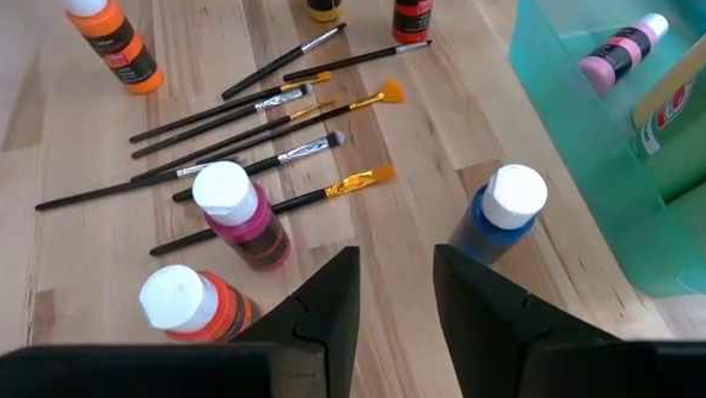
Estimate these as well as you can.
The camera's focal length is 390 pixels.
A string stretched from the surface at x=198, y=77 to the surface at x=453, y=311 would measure thirty-three centimetres.
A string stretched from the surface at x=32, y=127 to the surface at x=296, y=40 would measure twenty-four centimetres.
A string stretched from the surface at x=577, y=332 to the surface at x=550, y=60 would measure twenty-eight centimetres.
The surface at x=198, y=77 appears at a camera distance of thirty-five centimetres.
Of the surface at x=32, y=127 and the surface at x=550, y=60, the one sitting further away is the surface at x=32, y=127.
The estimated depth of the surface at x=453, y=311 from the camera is nine centimetres.
